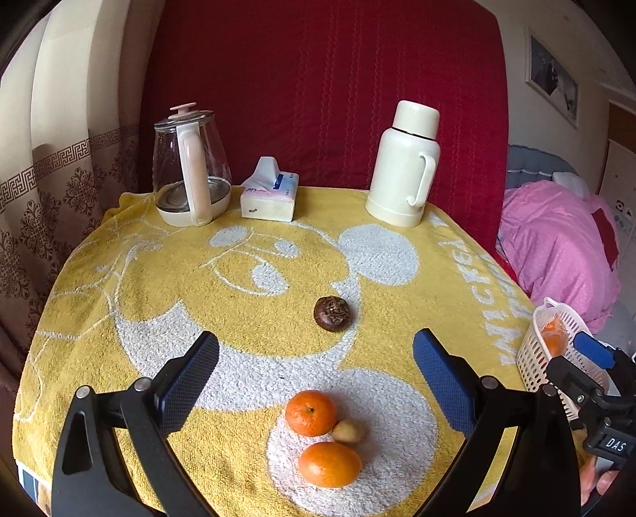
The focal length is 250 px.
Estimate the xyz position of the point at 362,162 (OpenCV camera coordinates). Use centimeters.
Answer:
(18.6, -39.5, 90.1)

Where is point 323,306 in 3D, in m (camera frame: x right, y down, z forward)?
(0.008, 0.046, 0.255)

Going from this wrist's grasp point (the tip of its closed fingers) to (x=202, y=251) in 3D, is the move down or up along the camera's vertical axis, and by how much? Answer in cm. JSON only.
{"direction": "up", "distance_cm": 5.0}

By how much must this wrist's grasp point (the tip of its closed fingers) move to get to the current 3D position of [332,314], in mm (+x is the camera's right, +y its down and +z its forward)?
(18, 19, 118)

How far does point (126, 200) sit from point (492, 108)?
4.960ft

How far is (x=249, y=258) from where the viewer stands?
328 mm

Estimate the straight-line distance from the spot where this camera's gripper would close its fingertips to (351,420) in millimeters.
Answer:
97

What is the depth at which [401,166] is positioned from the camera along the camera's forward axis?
40.4 cm

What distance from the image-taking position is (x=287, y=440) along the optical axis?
6.29 inches

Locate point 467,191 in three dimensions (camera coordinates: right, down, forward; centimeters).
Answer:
(72.3, -33.5, 96.6)

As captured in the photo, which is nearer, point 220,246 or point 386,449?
point 386,449

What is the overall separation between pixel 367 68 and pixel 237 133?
587mm

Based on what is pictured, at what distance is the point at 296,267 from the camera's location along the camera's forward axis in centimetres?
32.7

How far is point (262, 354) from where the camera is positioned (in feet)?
0.736

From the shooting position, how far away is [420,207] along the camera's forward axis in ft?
1.501

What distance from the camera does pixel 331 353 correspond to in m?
0.234

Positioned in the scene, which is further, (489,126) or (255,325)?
(489,126)

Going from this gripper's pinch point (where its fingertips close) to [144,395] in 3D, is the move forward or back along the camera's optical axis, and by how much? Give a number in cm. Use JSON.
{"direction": "back", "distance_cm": 7.4}

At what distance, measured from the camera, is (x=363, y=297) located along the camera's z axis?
302 mm

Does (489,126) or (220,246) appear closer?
(220,246)

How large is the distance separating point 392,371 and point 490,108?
1.344 m

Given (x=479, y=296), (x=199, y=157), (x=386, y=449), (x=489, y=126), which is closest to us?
(x=386, y=449)

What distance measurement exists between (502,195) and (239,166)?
1.294 metres

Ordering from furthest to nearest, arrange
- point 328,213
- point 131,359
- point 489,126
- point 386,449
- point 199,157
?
1. point 489,126
2. point 328,213
3. point 199,157
4. point 131,359
5. point 386,449

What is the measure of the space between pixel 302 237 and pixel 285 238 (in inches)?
1.07

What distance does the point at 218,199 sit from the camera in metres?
0.395

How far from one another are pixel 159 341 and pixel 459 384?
263 mm
